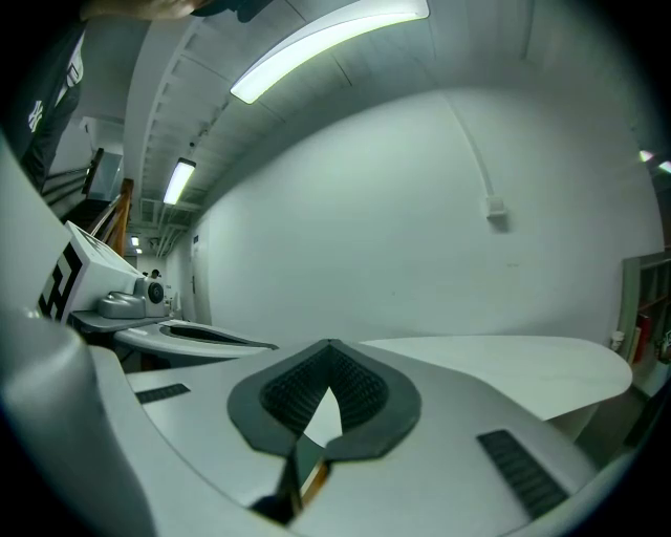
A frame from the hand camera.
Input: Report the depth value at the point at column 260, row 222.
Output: about 1.24 metres
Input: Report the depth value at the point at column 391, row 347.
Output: about 0.60 metres
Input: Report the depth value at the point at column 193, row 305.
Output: about 2.42 metres
